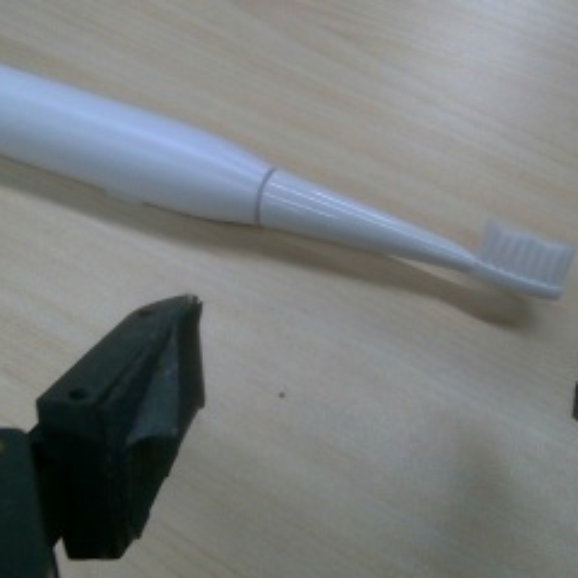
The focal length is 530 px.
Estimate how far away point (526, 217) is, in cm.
16.7
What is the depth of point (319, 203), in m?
0.152
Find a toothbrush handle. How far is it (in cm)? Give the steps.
Position in the image: (87, 138)
Edge pixels: (30, 162), (56, 82)
Span in the image = √((56 − 30)² + (162 − 82)²) = 84 px
Actual span ≈ 2.6 cm
Depth = focal length × actual span / span in the image = 530 × 2.6 / 84 = 16.4 cm
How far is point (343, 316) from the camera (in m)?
0.149
